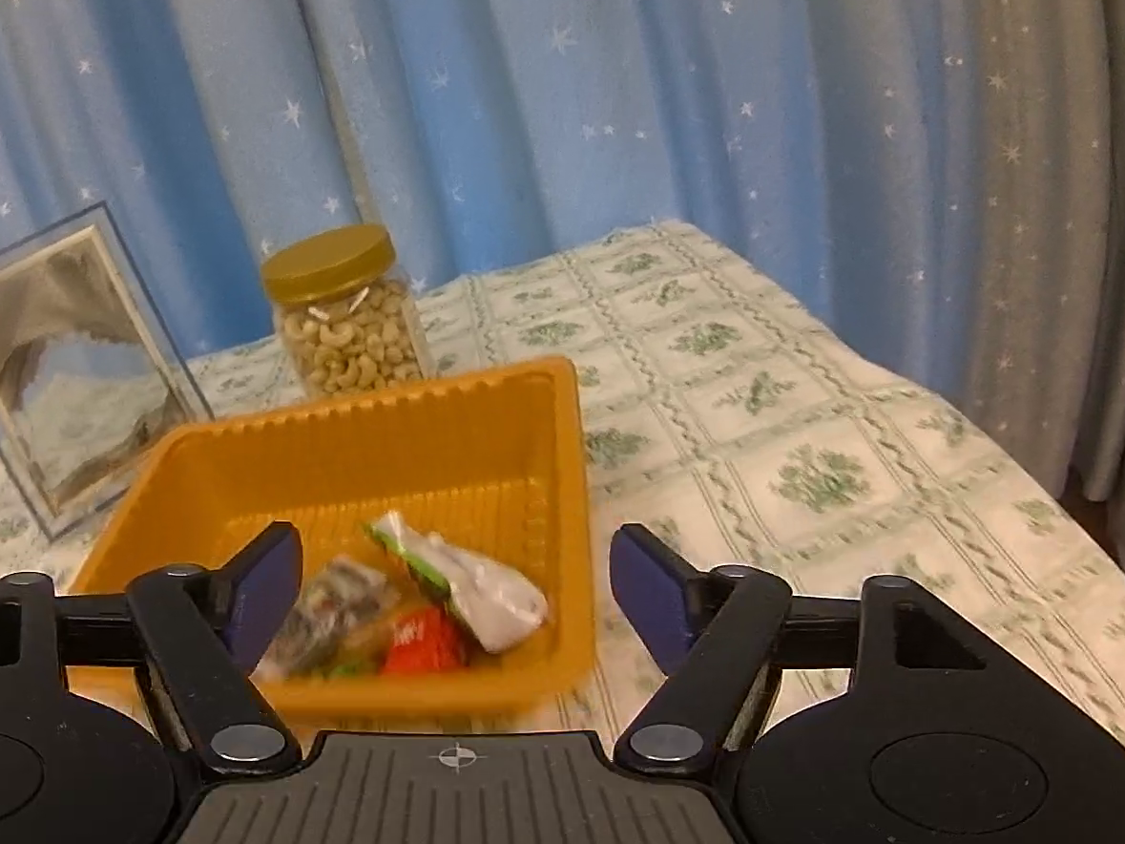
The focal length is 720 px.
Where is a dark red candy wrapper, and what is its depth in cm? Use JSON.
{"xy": [428, 642], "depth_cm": 30.2}
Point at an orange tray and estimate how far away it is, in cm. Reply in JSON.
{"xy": [482, 456], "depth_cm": 41.7}
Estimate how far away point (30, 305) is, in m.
0.488
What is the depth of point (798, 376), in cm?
41.9
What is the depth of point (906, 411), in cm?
36.2
